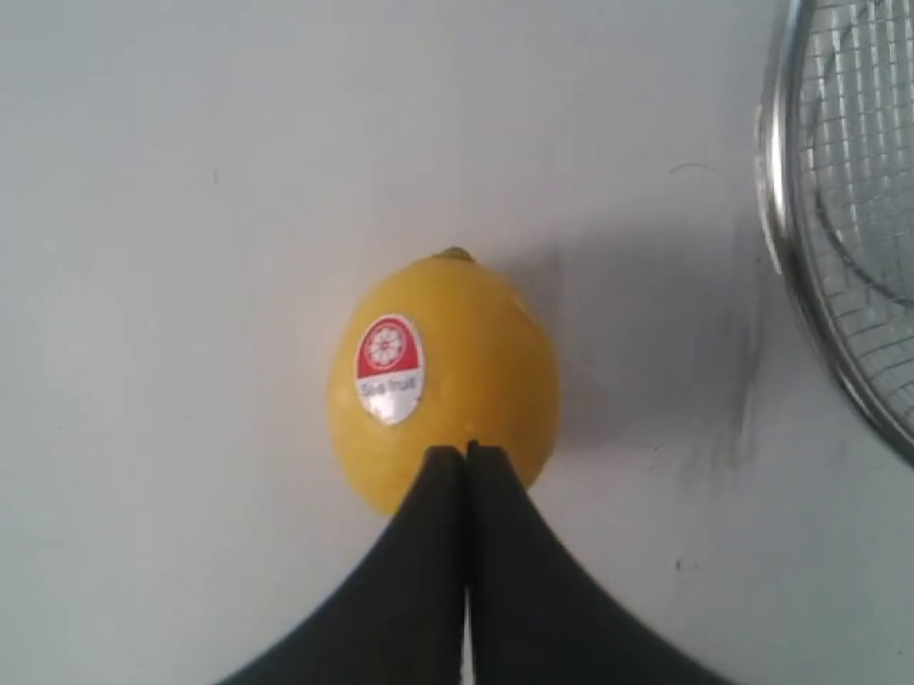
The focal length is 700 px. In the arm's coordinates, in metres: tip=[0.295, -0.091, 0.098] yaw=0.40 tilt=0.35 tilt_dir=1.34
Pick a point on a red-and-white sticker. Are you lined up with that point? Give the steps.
Red-and-white sticker: pixel (389, 368)
Spot straight below the gripper: (433, 450)
Gap right in the picture ≈ -0.009 m
Gap up in the picture ≈ 0.017 m
Picture right, in the arm's axes = (cos(yaw), sin(yaw)) = (cos(0.40), sin(0.40)) = (0.921, 0.389)
Picture up, in the arm's axes = (-sin(yaw), cos(yaw)) = (-0.389, 0.921)
Move = gap right × picture right + gap up × picture up = -0.009 × (0.921, 0.389) + 0.017 × (-0.389, 0.921) = (-0.015, 0.012) m
Goal = tip + move = (0.295, -0.091) + (-0.015, 0.012) = (0.280, -0.079) m
Distance to move = √((-0.015)² + 0.012²) = 0.019 m
Lined up (within 0.02 m)? 0.019 < 0.02, so yes
